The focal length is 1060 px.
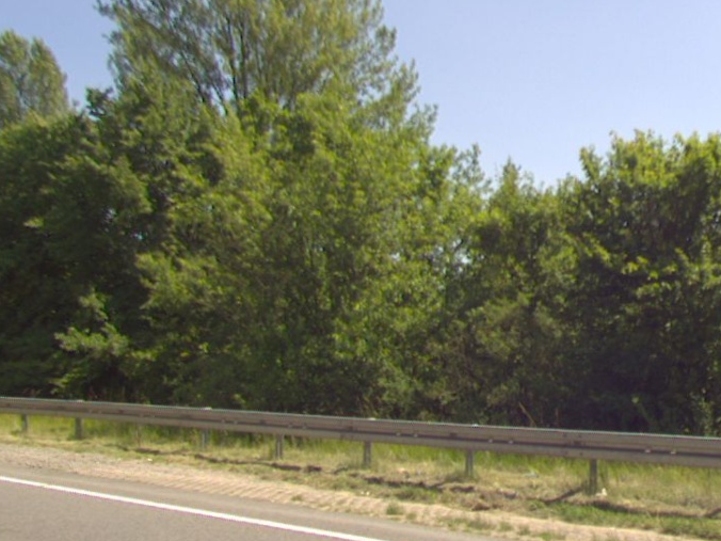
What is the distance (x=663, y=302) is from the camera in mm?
16269

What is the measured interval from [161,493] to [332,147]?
439 inches

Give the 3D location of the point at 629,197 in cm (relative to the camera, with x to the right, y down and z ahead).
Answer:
(441, -117, 1709)

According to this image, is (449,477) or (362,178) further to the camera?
(362,178)

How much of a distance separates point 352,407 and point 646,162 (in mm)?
8021

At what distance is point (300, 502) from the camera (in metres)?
12.0

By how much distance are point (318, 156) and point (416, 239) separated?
4.46 m

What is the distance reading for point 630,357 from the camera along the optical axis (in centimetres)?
1633

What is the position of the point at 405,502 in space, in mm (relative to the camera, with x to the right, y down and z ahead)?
(555, 2683, 12616)

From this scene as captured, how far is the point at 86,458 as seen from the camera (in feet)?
58.6

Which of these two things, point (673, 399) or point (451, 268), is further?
point (451, 268)

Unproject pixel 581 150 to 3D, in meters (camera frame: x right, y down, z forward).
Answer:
(3.87, -2.04, 18.33)

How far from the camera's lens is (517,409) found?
18.7m

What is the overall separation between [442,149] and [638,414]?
12.0 m

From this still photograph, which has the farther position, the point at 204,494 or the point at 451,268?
the point at 451,268

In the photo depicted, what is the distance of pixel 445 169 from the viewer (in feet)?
78.7

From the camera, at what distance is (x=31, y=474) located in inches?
613

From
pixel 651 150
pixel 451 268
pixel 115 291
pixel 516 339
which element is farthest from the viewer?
pixel 115 291

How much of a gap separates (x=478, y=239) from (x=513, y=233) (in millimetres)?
872

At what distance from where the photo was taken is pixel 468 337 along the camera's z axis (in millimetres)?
20899

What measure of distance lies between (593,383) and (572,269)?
12.5ft

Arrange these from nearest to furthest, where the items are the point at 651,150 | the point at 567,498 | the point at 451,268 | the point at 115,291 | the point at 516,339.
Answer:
the point at 567,498 → the point at 651,150 → the point at 516,339 → the point at 451,268 → the point at 115,291

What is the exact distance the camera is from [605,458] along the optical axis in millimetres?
11364
